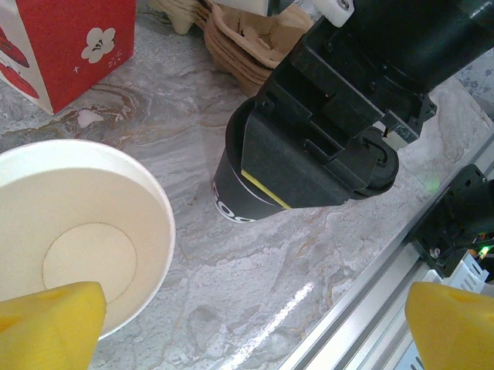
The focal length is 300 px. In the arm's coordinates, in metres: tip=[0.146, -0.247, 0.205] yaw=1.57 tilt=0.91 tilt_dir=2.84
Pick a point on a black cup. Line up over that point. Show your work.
Black cup: pixel (256, 206)
Going straight down, the gripper lands at: (175, 310)
Gap right in the image ≈ 0.040 m
Gap up in the image ≈ 0.070 m
Image right, in the arm's axes = (cos(yaw), sin(yaw)) = (cos(1.57), sin(1.57)) = (0.001, 1.000)
Image up, in the arm's axes = (-sin(yaw), cos(yaw)) = (-1.000, 0.001)
Move = gap right × image right + gap up × image up = 0.040 × (0.001, 1.000) + 0.070 × (-1.000, 0.001) = (-0.070, 0.040) m
Goal = tip + move = (0.146, -0.247) + (-0.070, 0.040) = (0.076, -0.207) m
Distance to move = √((-0.070)² + 0.040²) = 0.081 m
Lined up already (within 0.02 m)? 0.081 ≥ 0.02, so no
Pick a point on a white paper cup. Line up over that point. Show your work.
White paper cup: pixel (86, 215)
Going straight down, the gripper lands at: (175, 310)
Gap right in the image ≈ -0.074 m
Gap up in the image ≈ 0.059 m
Image right, in the arm's axes = (cos(yaw), sin(yaw)) = (cos(1.57), sin(1.57)) = (0.001, 1.000)
Image up, in the arm's axes = (-sin(yaw), cos(yaw)) = (-1.000, 0.001)
Move = gap right × image right + gap up × image up = -0.074 × (0.001, 1.000) + 0.059 × (-1.000, 0.001) = (-0.059, -0.074) m
Goal = tip + move = (0.146, -0.247) + (-0.059, -0.074) = (0.087, -0.321) m
Distance to move = √((-0.059)² + (-0.074)²) = 0.095 m
Lined up already (within 0.02 m)? 0.095 ≥ 0.02, so no
